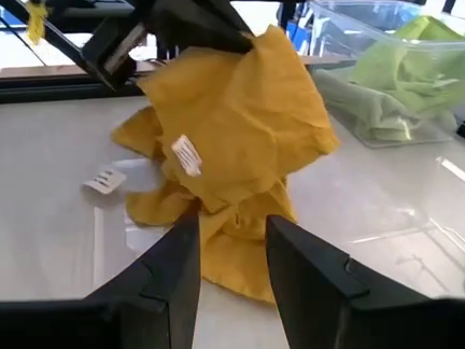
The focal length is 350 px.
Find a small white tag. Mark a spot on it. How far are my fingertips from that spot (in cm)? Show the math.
Where the fingertips would meet: pixel (238, 229), depth ≈ 10.9 cm
Small white tag: pixel (103, 179), depth ≈ 41.3 cm
Ahead = object depth − fingertip depth = 41.3 − 10.9 = 30.4 cm
Right of the fingertips ≈ -12.9 cm
Down from the fingertips ≈ -0.7 cm
Distance = √(ahead² + right² + down²) = √(30.4² + (-12.9)² + (-0.7)²) = 33.0 cm
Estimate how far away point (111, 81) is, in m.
0.281
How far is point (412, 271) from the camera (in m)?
0.313
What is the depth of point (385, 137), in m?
0.490
